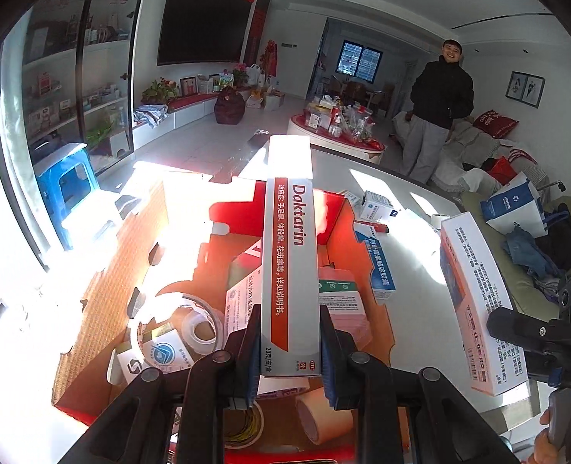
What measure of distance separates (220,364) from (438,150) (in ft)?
6.756

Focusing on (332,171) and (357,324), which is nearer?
(357,324)

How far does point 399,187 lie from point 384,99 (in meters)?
5.920

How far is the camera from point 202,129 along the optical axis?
83.47 inches

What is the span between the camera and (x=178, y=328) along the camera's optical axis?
0.651ft

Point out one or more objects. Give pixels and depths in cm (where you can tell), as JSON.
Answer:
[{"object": "person", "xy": [439, 108], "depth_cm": 132.1}, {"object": "sofa", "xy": [523, 277]}, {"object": "open red cardboard box", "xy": [339, 231], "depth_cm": 30.0}]

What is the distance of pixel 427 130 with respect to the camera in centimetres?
148.9

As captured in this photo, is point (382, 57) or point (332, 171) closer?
point (332, 171)

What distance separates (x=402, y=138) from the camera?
2.727 meters

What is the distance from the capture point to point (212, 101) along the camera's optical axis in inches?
91.26

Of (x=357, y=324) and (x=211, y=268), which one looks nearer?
(x=357, y=324)

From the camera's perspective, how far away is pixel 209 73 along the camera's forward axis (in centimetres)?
236.2

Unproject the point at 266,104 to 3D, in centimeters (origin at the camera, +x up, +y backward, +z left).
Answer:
(193.2, -320.6, 28.7)

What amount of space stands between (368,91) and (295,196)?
20.498ft

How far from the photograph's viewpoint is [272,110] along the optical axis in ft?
10.587

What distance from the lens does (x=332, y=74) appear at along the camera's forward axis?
4979 millimetres

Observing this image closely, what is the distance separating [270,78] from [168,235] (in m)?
4.002

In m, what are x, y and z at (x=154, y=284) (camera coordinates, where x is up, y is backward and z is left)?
(-0.059, -0.242, 0.154)
